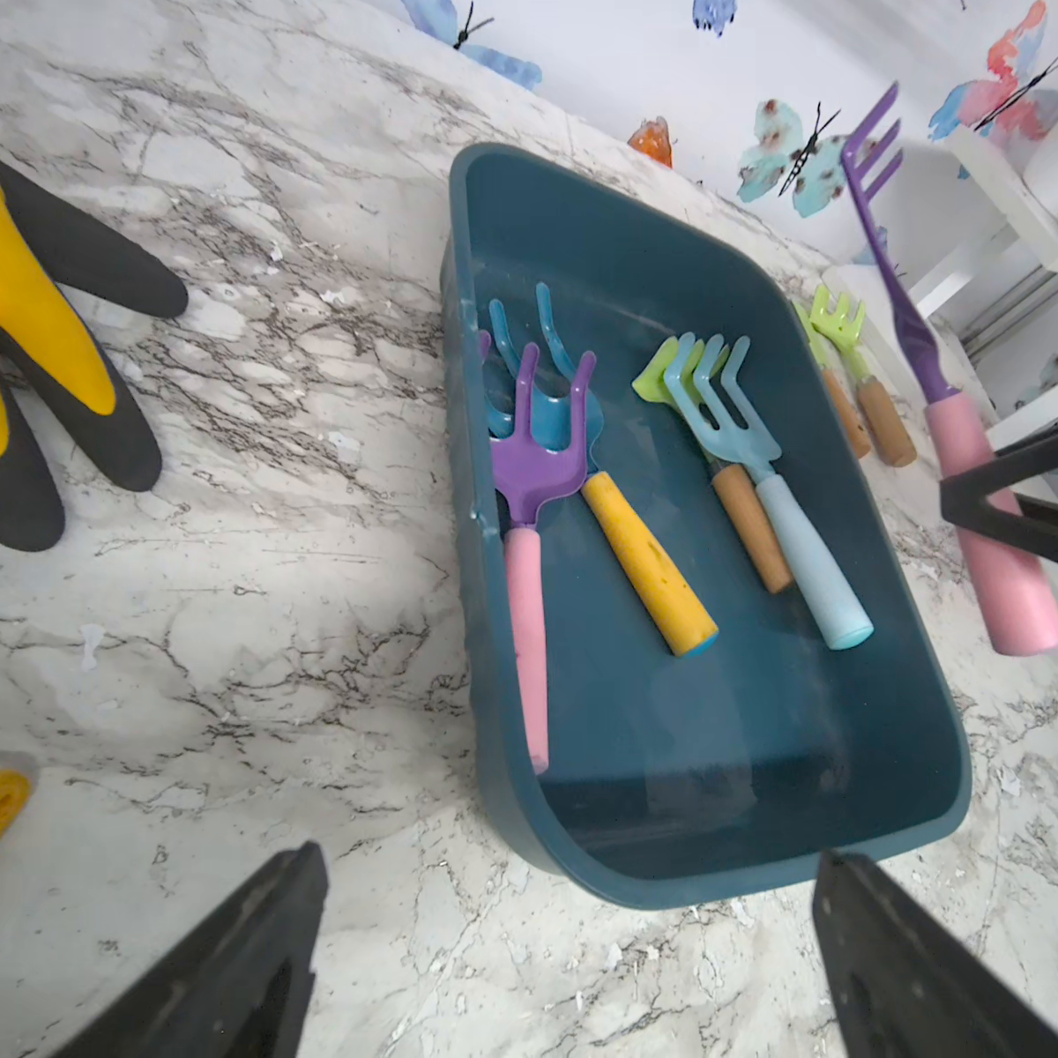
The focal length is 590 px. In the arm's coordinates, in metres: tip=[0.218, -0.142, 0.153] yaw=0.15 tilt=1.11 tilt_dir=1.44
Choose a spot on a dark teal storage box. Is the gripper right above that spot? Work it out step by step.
Dark teal storage box: at (737, 758)
Going straight down, the gripper lands at: (366, 910)
Error right in the image ≈ 0.172 m
Error up in the image ≈ 0.064 m
Image right, in the arm's axes = (cos(yaw), sin(yaw)) = (cos(0.15), sin(0.15)) = (0.989, 0.149)
Image up, in the arm's axes = (-sin(yaw), cos(yaw)) = (-0.149, 0.989)
Move = error right * image right + error up * image up = 0.172 * (0.989, 0.149) + 0.064 * (-0.149, 0.989) = (0.161, 0.089) m
Goal = tip + move = (0.218, -0.142) + (0.161, 0.089) = (0.379, -0.053) m
Distance to move = sqrt(0.161^2 + 0.089^2) = 0.184 m
Lined up (within 0.02 m)? 0.184 >= 0.02, so no
